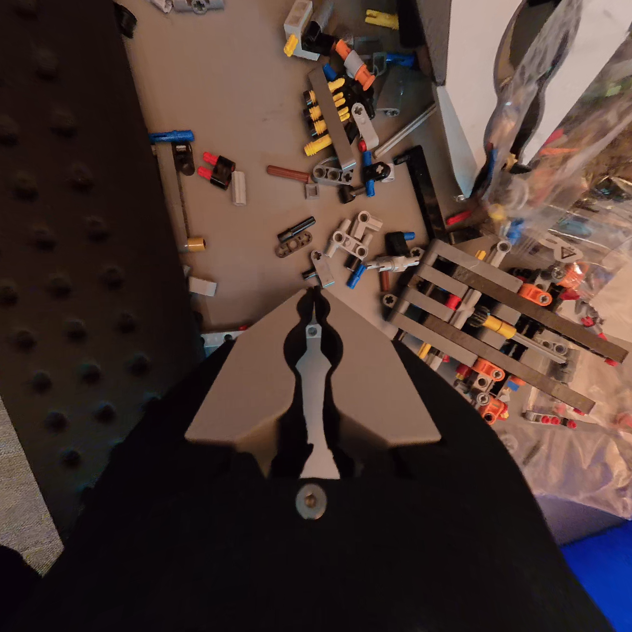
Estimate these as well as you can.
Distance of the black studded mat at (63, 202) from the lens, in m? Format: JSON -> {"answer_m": 0.120}
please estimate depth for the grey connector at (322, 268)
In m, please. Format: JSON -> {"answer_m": 0.159}
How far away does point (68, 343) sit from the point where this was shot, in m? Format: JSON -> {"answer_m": 0.130}
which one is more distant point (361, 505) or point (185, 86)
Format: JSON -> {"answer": "point (185, 86)"}
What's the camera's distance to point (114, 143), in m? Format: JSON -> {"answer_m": 0.122}
